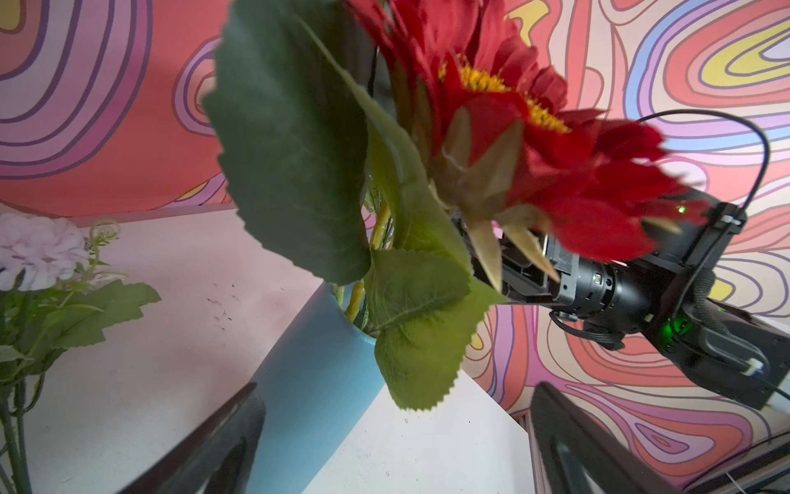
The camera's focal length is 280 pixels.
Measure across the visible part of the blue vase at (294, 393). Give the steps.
Real span ≈ 7.7 cm
Endpoints: (259, 367), (347, 433)
Span in the image = √((347 - 259)² + (433 - 367)²) = 110 px
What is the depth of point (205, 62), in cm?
36.7
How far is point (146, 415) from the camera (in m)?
0.24
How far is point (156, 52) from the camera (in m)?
0.32
